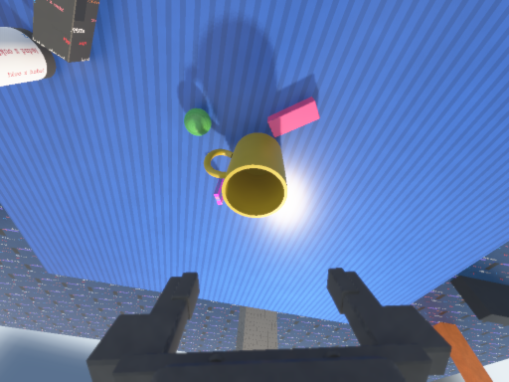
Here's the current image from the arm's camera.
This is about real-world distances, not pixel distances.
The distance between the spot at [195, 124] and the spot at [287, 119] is 5.2 in.
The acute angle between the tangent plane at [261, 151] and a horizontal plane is 89 deg.
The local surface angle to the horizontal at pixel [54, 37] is 0 deg.
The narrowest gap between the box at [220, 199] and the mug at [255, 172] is 1.4 in.
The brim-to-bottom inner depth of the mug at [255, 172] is 4.2 in.
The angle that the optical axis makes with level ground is 53 deg.
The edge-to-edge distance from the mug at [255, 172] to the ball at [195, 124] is 1.1 in.
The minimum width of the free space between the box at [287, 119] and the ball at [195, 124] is 3.4 in.
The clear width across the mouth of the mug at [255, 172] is 3.1 in.
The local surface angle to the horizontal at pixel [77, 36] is 89 deg.
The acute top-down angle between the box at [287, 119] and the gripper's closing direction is 25 deg.
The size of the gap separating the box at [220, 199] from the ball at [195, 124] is 3.6 in.
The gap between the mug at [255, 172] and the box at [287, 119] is 0.3 in.
